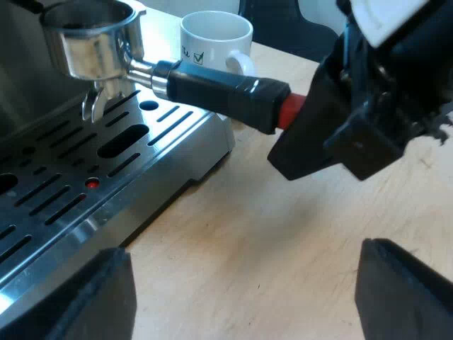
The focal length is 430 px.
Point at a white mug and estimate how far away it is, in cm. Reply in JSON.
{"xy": [216, 42], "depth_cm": 44.9}
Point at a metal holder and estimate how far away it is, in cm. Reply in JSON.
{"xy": [92, 42], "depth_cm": 25.8}
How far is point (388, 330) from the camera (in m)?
0.101
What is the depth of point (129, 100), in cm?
41.6
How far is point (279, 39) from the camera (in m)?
1.056
